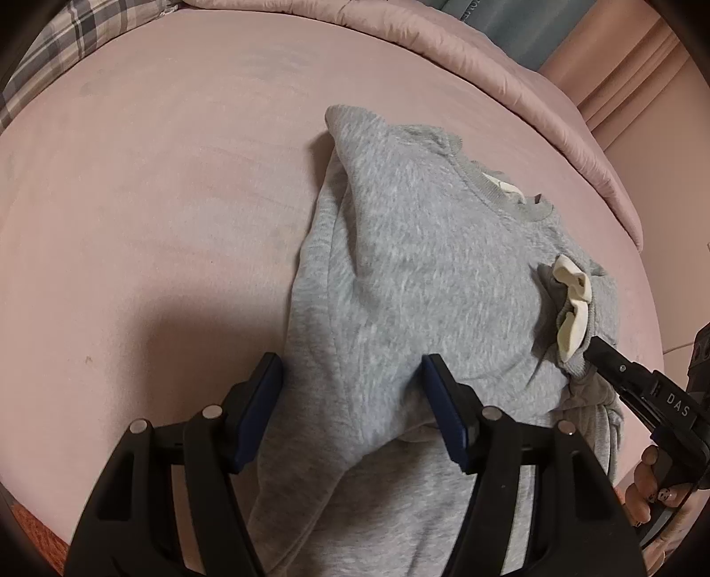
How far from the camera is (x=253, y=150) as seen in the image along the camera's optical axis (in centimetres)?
15.2

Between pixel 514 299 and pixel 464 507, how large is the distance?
126mm

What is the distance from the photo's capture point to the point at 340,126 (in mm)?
137

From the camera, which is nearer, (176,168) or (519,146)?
(176,168)

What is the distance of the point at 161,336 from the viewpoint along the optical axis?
9.7 cm

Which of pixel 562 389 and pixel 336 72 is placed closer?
pixel 562 389

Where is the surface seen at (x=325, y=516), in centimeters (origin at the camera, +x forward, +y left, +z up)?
(8.8, 1.3, -9.6)

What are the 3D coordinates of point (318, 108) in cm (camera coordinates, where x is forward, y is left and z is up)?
(19.4, 3.2, 15.8)

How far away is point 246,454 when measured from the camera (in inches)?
2.52

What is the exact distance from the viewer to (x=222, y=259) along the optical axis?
0.120 m

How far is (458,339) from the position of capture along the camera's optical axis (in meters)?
0.128

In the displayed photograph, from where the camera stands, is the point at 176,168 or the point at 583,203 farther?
the point at 583,203

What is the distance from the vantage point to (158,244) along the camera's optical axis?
110 mm

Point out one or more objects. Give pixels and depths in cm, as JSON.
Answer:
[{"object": "pink bed", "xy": [155, 199], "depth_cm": 11.7}, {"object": "small grey sweatshirt", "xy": [422, 266], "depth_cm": 13.0}]

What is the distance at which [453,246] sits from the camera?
144mm

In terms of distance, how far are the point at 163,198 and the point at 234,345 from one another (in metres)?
0.095

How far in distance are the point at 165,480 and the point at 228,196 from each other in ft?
0.450

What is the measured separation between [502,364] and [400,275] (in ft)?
0.269
